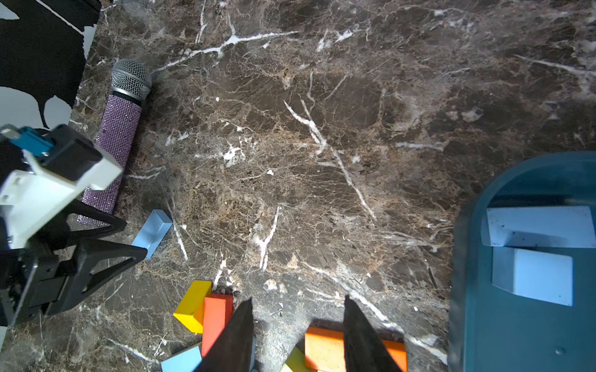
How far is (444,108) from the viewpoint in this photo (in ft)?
0.667

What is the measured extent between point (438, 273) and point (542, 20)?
23.2 cm

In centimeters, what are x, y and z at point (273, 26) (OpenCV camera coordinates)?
(-3.0, -20.8, 28.2)

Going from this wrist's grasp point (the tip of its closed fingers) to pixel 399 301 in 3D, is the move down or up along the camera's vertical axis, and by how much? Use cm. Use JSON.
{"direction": "down", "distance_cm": 4.5}

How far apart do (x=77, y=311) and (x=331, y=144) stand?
1.506 ft

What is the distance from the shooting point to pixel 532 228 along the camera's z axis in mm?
158

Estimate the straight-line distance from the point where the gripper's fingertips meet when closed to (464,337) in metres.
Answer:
0.109

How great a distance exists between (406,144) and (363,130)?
0.145 feet

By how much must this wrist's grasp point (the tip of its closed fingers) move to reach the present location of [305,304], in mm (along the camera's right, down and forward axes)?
(11, 61, 125)

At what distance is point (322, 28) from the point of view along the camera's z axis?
0.258 m

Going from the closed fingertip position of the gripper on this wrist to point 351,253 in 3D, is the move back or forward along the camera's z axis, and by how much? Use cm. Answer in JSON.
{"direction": "forward", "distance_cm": 11.8}

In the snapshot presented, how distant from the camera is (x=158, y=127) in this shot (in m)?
0.327

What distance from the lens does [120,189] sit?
335mm

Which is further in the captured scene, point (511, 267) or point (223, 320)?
point (223, 320)

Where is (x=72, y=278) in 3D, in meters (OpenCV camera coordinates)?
(-0.198, 0.072, 0.185)

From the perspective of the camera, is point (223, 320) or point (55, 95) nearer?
point (223, 320)

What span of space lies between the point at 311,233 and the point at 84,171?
212 mm

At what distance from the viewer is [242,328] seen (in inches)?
3.04

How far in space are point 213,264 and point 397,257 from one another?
8.32 inches

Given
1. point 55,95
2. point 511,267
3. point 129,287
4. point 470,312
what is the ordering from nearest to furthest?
point 470,312 < point 511,267 < point 129,287 < point 55,95

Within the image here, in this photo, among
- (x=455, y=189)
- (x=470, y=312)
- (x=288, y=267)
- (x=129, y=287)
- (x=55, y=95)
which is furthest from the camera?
(x=55, y=95)

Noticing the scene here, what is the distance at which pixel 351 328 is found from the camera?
76 mm

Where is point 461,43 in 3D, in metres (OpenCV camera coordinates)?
(0.165, -0.136, 0.206)

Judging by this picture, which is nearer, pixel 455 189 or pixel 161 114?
pixel 455 189

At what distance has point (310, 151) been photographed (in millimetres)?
241

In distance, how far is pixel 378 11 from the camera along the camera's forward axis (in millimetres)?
238

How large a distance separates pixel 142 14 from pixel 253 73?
0.933 ft
